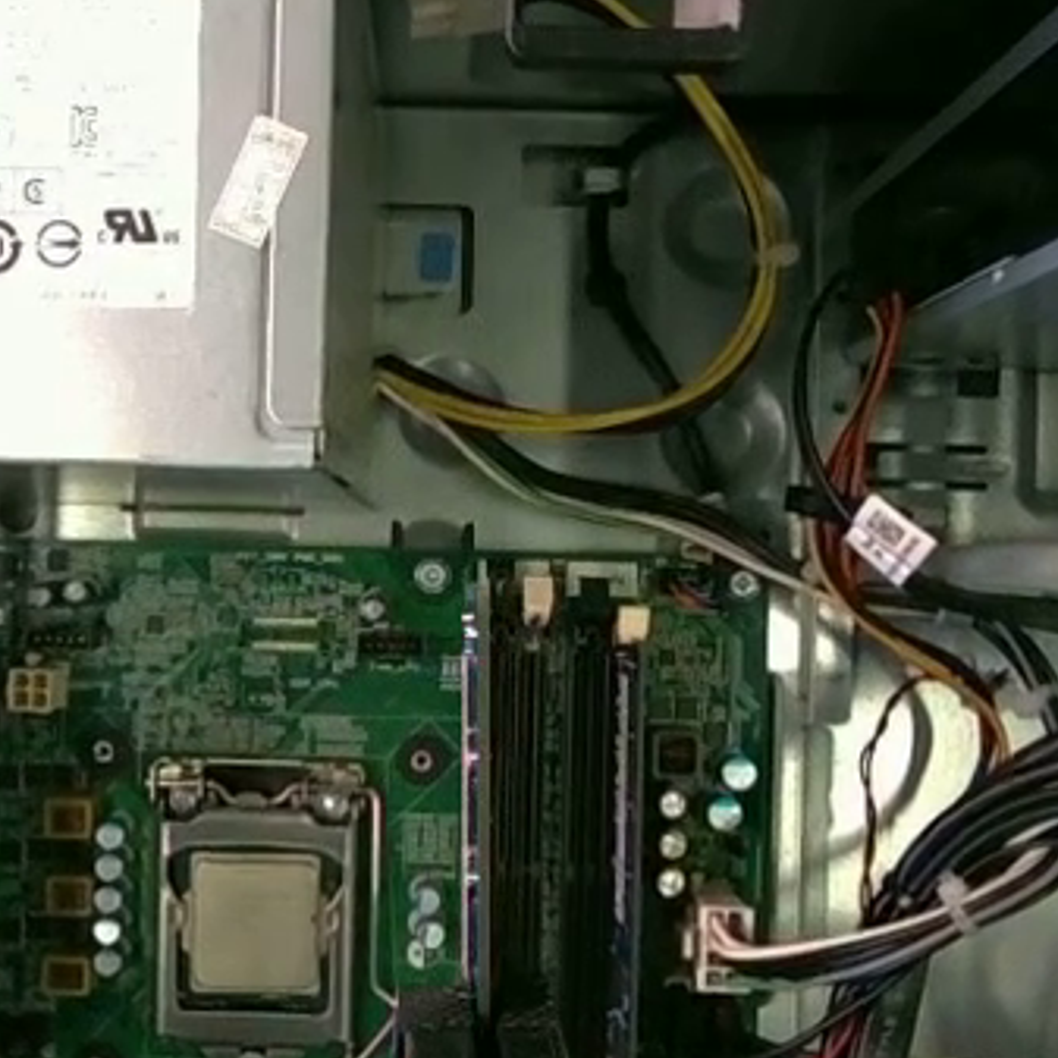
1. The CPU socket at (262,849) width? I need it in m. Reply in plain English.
The width across the CPU socket at (262,849) works out to 0.045 meters.
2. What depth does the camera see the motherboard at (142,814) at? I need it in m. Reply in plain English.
From the lens, the motherboard at (142,814) is about 0.292 meters away.
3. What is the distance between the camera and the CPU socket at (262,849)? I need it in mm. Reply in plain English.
Looking through the camera, the CPU socket at (262,849) is about 289 millimeters away.
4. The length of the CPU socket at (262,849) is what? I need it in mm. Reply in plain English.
Measured end to end, the CPU socket at (262,849) is approximately 66 millimeters.
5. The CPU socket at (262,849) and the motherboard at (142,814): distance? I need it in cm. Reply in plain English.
Going straight from the CPU socket at (262,849) to the motherboard at (142,814) covers 2.9 centimeters.
